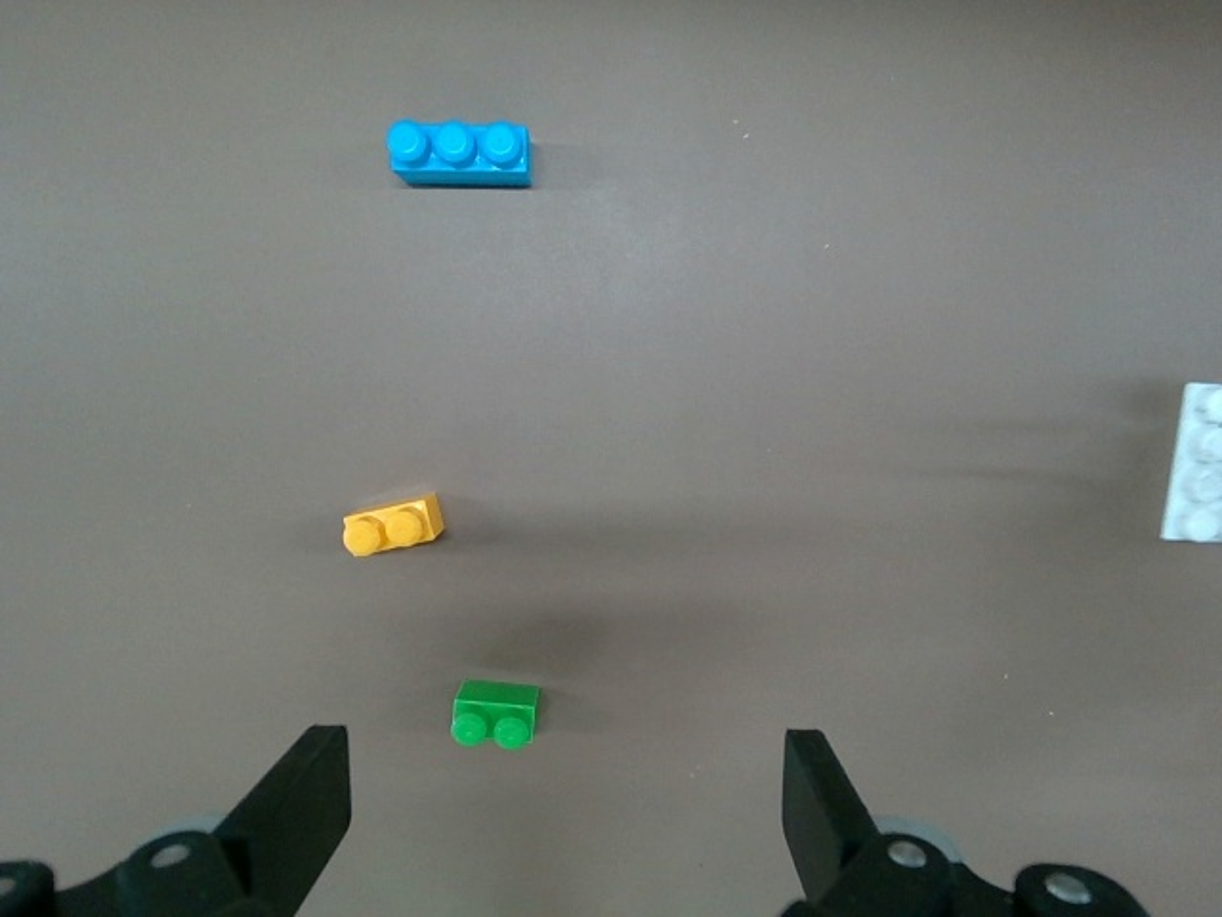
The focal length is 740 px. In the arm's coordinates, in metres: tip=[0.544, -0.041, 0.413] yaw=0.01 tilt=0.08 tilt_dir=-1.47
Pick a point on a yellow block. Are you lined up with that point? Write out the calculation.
Yellow block: at (392, 524)
Where the gripper would land: (599, 456)
Gap right in the image ≈ -0.149 m
Gap up in the image ≈ -0.038 m
Image right, in the arm's axes = (cos(yaw), sin(yaw)) = (cos(0.01), sin(0.01)) = (1.000, 0.010)
Image up, in the arm's axes = (-sin(yaw), cos(yaw)) = (-0.010, 1.000)
Move = gap right × image right + gap up × image up = -0.149 × (1.000, 0.010) + (-0.038) × (-0.010, 1.000) = (-0.149, -0.039) m
Goal = tip + move = (0.544, -0.041) + (-0.149, -0.039) = (0.395, -0.080) m
Distance to move = √((-0.149)² + (-0.039)²) = 0.154 m
Lined up (within 0.02 m)? 0.154 ≥ 0.02, so no
